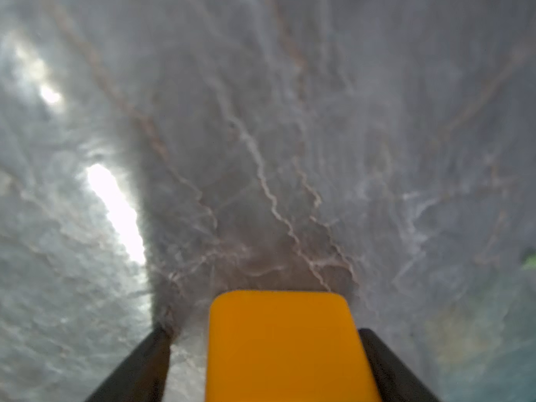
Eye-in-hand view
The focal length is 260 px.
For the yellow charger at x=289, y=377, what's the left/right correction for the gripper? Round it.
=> right: 0.01 m
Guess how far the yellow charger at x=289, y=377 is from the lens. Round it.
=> 0.07 m
